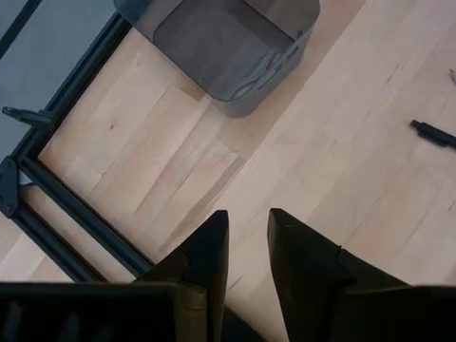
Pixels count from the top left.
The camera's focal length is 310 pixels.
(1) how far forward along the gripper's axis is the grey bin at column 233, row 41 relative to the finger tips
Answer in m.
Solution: approximately 0.322 metres
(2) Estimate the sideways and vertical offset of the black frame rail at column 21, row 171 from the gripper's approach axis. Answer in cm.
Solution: left: 26.4 centimetres / down: 7.7 centimetres
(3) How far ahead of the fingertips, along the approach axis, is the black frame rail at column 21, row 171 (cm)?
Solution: approximately 27.7 centimetres
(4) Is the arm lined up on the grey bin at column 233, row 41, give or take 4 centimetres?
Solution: no
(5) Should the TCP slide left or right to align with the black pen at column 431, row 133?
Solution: right
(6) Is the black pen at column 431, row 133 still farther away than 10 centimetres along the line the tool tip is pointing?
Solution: yes
